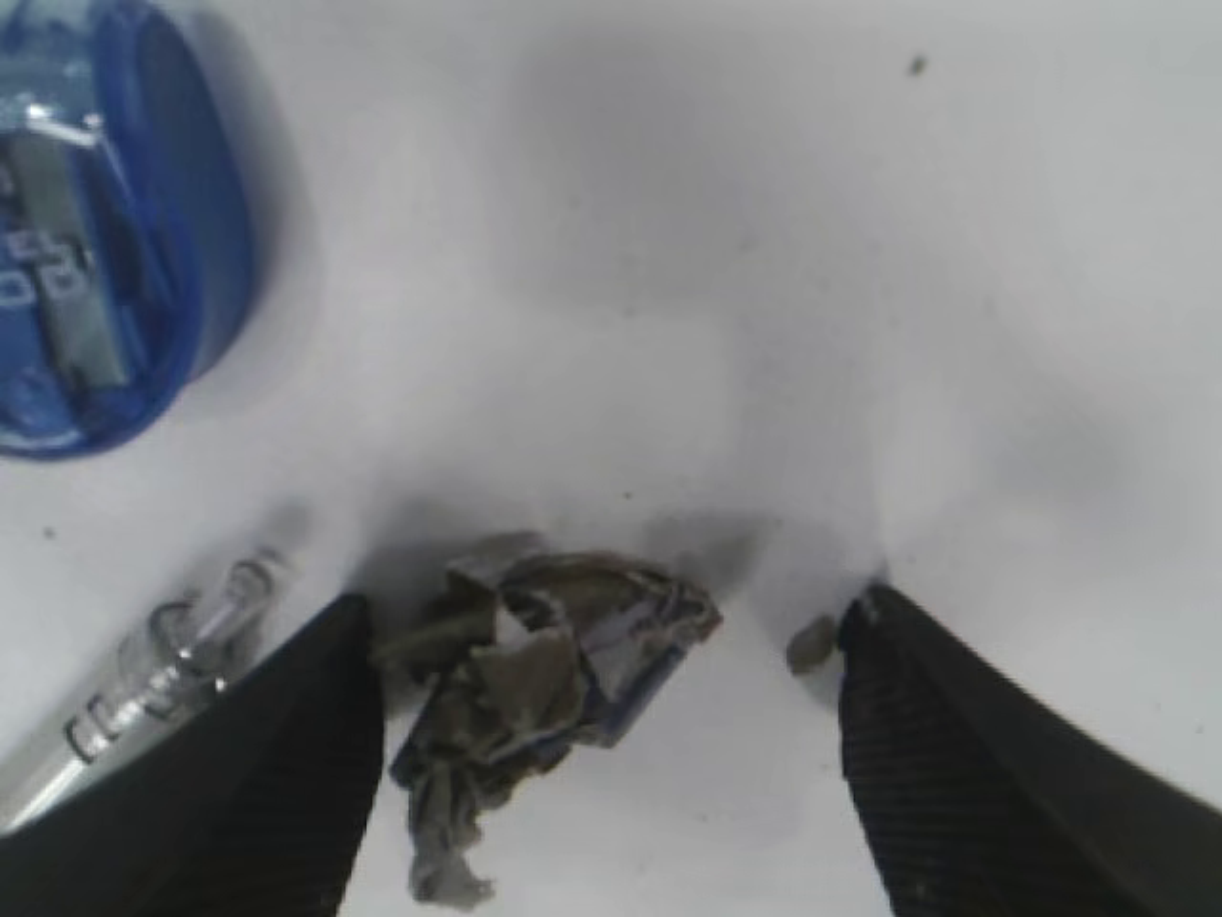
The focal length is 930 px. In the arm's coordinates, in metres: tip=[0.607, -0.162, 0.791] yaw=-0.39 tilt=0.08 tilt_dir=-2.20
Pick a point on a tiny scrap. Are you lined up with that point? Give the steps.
Tiny scrap: at (808, 644)
Spot straight below the gripper: (605, 619)
Offset right in the picture ~ 0.026 m
Offset up in the picture ~ -0.002 m
Picture right, in the arm's axes = (cos(yaw), sin(yaw)) = (cos(-0.39), sin(-0.39)) = (0.925, -0.380)
Picture up, in the arm's axes = (-sin(yaw), cos(yaw)) = (0.380, 0.925)
Move = offset right * picture right + offset up * picture up = 0.026 * (0.925, -0.380) + (-0.002) * (0.380, 0.925) = (0.023, -0.012) m
New position = tip + move = (0.607, -0.162) + (0.023, -0.012) = (0.630, -0.174) m
Length of the move = sqrt(0.023**2 + (-0.012)**2) = 0.026 m
Lined up (within 0.02 m)? 0.026 >= 0.02, so no
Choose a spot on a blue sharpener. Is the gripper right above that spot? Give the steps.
Blue sharpener: at (96, 230)
Spot straight below the gripper: (605, 619)
Offset right in the picture ~ -0.043 m
Offset up in the picture ~ 0.057 m
Picture right, in the arm's axes = (cos(yaw), sin(yaw)) = (cos(-0.39), sin(-0.39)) = (0.925, -0.380)
Picture up, in the arm's axes = (-sin(yaw), cos(yaw)) = (0.380, 0.925)
Move = offset right * picture right + offset up * picture up = -0.043 * (0.925, -0.380) + 0.057 * (0.380, 0.925) = (-0.018, 0.069) m
New position = tip + move = (0.607, -0.162) + (-0.018, 0.069) = (0.589, -0.093) m
Length of the move = sqrt((-0.018)**2 + 0.069**2) = 0.071 m
Lined up (within 0.02 m)? 0.071 >= 0.02, so no
